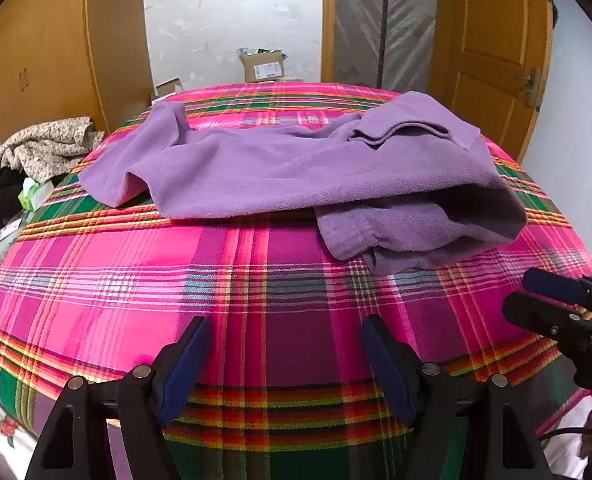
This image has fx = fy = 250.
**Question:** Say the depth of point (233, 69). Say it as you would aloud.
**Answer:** one hundred twelve centimetres

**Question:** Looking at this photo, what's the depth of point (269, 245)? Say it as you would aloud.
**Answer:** sixteen centimetres

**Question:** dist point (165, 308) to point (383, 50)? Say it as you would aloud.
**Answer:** one hundred eighty-eight centimetres

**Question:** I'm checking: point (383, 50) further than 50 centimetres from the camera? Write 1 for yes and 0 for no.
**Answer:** 1

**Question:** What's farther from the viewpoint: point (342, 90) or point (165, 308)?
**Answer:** point (342, 90)

